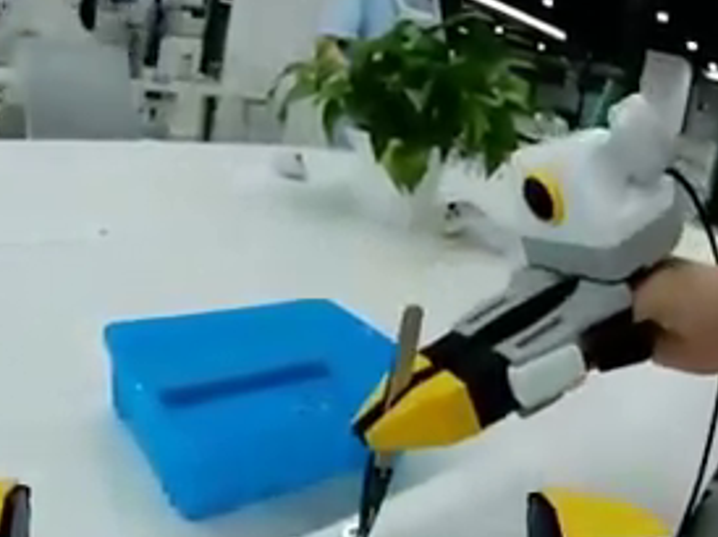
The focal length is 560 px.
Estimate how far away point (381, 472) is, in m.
0.232
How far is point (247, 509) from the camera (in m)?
0.258
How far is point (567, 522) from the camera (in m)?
0.084
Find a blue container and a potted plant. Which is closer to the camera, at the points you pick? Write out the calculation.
Blue container: at (239, 402), depth ~ 34.5 cm
Potted plant: at (438, 95), depth ~ 72.7 cm
Compare the depths: 34.5 < 72.7
Answer: blue container
